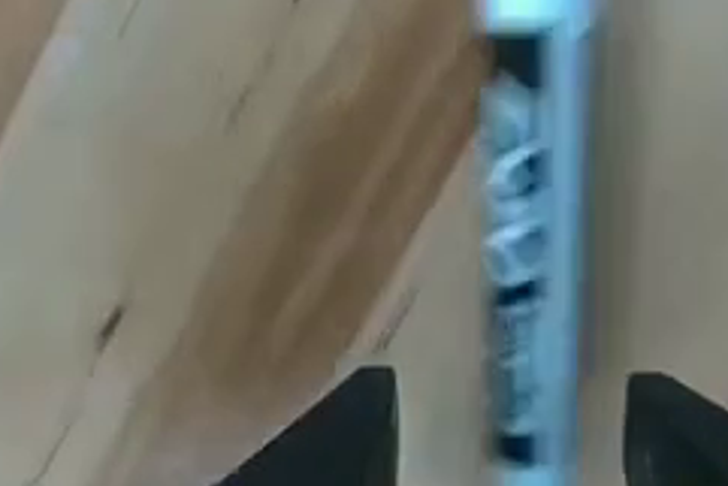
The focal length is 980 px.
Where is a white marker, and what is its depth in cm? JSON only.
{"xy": [521, 354], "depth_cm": 10.9}
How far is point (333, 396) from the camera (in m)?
0.10
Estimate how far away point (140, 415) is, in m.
0.11
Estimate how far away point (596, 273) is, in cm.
11.6
